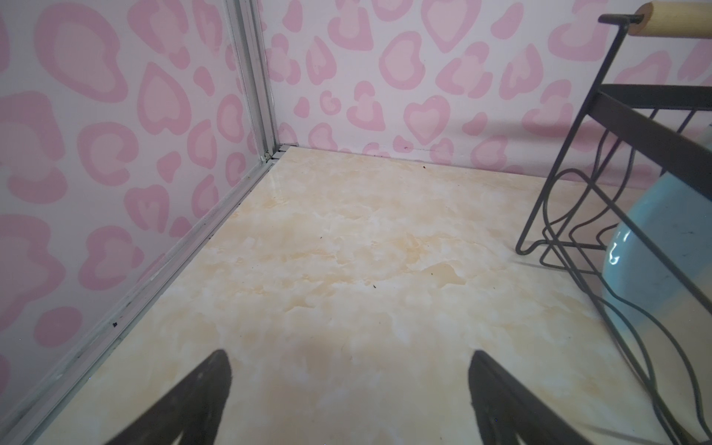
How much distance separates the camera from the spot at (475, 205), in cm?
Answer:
It's roughly 33.8 cm from the lens.
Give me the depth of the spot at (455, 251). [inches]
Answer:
I'd estimate 11.0 in.
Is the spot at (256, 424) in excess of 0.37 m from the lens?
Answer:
No.
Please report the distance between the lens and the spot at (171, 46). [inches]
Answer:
11.7 in.
